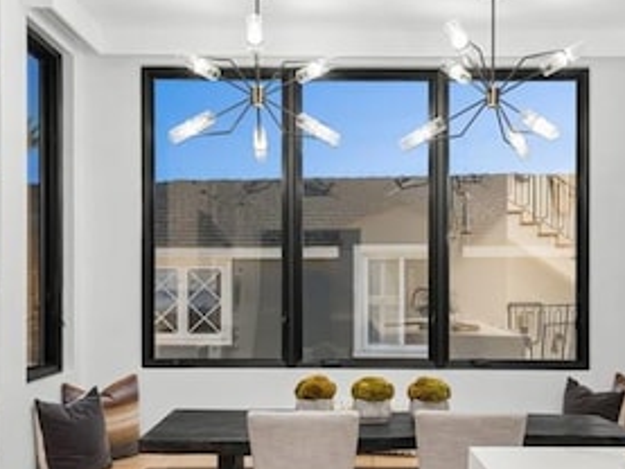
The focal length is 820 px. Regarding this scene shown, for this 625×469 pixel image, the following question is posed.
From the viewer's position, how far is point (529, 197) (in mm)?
4847

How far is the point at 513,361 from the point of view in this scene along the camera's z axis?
15.6 feet

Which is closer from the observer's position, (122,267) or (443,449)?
(443,449)

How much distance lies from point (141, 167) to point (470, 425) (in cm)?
260

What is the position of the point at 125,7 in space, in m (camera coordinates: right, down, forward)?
(-0.97, -1.18, 4.43)

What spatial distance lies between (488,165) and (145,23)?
212cm

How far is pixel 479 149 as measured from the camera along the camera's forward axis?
15.9ft

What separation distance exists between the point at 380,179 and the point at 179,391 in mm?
1718

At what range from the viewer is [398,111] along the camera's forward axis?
4935mm

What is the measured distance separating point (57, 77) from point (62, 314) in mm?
1283

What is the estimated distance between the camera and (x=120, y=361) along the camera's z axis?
4.79 meters

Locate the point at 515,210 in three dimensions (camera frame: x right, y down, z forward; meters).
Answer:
(1.22, -0.14, 4.84)

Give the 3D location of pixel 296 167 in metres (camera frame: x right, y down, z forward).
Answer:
(-0.09, -0.39, 4.89)

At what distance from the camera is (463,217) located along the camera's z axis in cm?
485

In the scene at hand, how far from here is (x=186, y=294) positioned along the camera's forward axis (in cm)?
490

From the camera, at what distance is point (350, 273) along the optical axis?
4.88m

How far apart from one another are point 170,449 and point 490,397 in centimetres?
214

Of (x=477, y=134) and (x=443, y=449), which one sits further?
(x=477, y=134)

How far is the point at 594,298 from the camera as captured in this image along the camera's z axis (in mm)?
4718

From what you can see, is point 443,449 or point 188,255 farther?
point 188,255

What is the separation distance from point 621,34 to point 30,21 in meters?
3.19
